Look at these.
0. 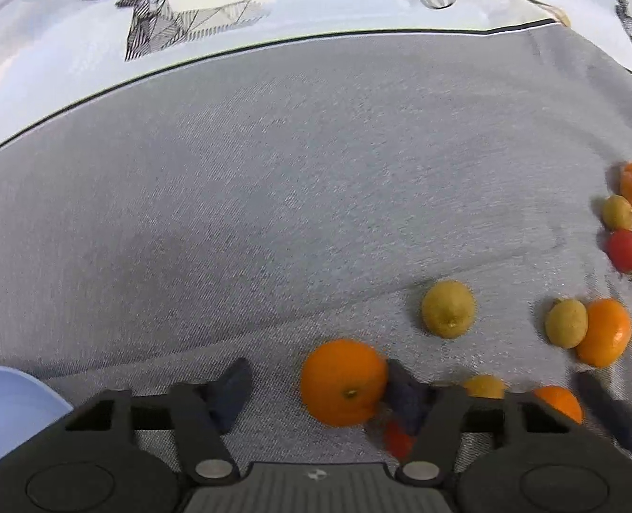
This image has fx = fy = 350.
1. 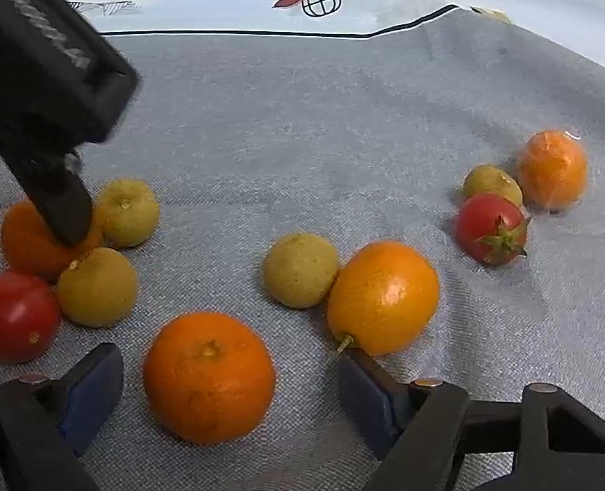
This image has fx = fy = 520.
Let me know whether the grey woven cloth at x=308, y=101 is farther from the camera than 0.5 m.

No

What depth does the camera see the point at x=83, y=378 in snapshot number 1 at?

Roughly 0.101 m

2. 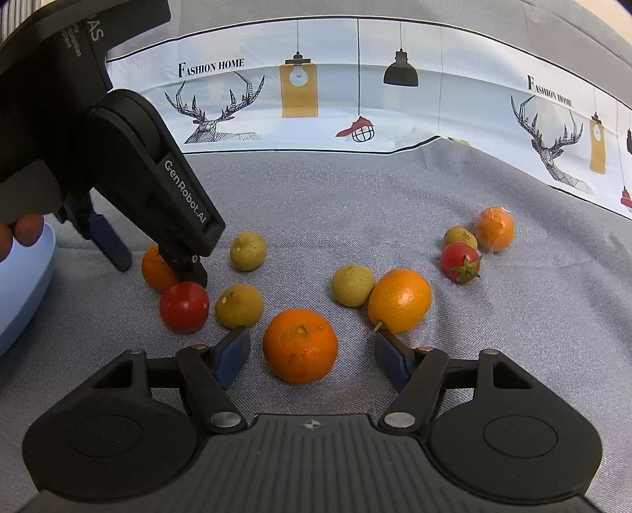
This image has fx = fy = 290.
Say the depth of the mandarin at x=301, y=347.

Roughly 0.127 m

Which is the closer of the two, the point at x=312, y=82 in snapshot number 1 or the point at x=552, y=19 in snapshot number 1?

The point at x=312, y=82 in snapshot number 1

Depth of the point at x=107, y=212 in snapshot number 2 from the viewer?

Roughly 0.252 m

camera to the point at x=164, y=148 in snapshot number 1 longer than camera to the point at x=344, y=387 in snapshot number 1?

Yes

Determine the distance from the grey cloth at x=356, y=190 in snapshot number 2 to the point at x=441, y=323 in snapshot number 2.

Roughly 0.158 m

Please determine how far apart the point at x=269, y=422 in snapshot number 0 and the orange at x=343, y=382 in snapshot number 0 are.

Roughly 0.046 m

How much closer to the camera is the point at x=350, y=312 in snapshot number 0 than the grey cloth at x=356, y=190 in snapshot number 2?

0.110 m

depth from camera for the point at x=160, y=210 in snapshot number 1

Roughly 0.190 m

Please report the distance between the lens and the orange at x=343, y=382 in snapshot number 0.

Roughly 0.125 m

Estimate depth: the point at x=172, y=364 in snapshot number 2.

Roughly 0.084 m

